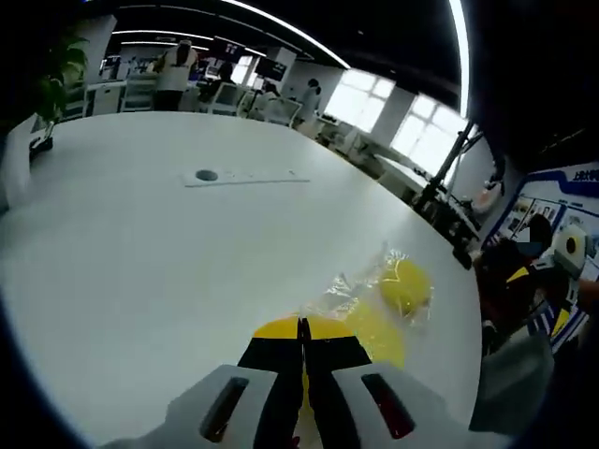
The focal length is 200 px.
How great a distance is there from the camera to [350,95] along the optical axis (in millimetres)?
4505

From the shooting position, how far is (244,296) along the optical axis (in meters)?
0.174

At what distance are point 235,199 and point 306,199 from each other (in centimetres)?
14.7

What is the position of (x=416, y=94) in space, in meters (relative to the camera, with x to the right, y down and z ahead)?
(2.787, -3.168, 3.476)

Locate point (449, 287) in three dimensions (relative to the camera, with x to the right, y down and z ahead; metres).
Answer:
(0.339, 0.147, 0.349)

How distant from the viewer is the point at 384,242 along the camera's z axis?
377mm

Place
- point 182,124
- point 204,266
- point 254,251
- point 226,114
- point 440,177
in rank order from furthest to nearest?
point 226,114 → point 440,177 → point 182,124 → point 254,251 → point 204,266

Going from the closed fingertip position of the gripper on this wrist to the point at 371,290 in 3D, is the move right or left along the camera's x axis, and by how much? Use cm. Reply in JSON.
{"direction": "right", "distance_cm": 9.5}

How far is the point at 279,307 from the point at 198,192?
0.205m

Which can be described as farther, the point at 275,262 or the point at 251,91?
the point at 251,91

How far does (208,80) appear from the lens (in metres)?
2.177

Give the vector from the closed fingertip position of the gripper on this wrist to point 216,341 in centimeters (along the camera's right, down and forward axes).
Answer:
(-6.7, 4.4, 0.3)

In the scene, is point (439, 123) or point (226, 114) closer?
point (226, 114)

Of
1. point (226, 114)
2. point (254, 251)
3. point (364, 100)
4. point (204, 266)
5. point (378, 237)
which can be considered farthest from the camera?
point (364, 100)

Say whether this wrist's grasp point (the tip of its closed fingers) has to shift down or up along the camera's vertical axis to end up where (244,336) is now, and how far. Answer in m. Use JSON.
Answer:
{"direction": "down", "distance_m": 0.044}

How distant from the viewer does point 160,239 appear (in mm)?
175

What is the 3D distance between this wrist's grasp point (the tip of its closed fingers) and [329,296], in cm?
10.2

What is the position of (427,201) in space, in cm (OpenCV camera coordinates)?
(64.5, -11.8, 88.0)

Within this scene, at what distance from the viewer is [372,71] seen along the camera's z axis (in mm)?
3915

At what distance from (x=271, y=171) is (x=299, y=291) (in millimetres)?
300

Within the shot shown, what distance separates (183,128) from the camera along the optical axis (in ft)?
1.522

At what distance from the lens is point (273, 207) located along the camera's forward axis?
317 mm

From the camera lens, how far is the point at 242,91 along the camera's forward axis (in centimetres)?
209.6

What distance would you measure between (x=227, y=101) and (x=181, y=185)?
2477 millimetres

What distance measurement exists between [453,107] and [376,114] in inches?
81.41

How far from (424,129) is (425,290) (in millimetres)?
4950

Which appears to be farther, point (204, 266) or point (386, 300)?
point (386, 300)
